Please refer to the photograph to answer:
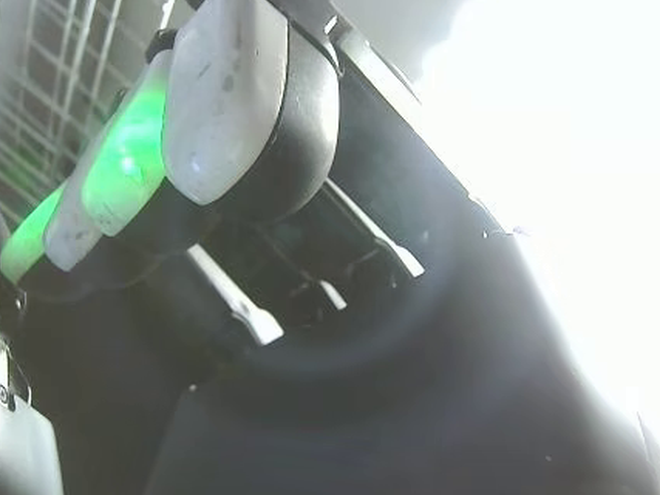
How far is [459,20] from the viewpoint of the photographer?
374mm

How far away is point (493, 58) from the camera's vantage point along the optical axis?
38.5cm

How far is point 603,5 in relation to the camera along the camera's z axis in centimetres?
35.1

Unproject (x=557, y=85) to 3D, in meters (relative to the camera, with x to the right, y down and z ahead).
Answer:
(0.173, -0.123, 0.387)

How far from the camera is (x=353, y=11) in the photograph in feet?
1.25

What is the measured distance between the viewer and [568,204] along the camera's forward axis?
1.438 feet

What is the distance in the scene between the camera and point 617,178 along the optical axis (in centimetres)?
41.3

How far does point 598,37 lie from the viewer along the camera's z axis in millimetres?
362

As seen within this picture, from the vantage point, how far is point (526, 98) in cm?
39.8

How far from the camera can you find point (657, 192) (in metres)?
0.41

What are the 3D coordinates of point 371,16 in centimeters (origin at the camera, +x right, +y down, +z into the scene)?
(3.2, -17.8, 38.1)

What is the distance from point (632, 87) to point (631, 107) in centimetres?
1.5

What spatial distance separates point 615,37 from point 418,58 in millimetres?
137

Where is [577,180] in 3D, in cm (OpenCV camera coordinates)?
(20.3, -5.6, 42.4)
